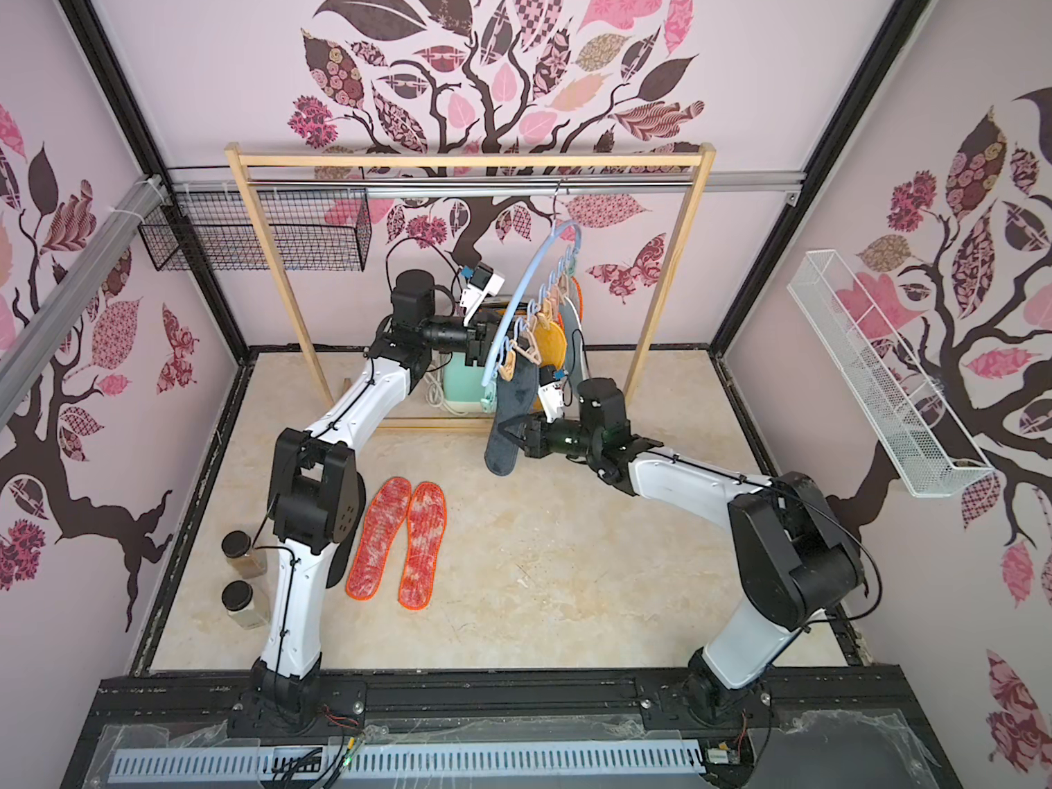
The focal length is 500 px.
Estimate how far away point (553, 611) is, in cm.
84.7
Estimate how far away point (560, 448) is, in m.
0.800
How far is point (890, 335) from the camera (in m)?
0.787
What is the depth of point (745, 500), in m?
0.502
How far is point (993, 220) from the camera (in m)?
0.640
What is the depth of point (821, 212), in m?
0.951
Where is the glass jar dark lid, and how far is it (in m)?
(247, 561), 0.823 m
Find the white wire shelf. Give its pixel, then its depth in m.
(923, 437), 0.682 m
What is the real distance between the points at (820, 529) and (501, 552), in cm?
52.6
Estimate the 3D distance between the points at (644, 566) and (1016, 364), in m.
0.565
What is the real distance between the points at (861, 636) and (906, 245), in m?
0.643
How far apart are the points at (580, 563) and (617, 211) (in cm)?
68.7
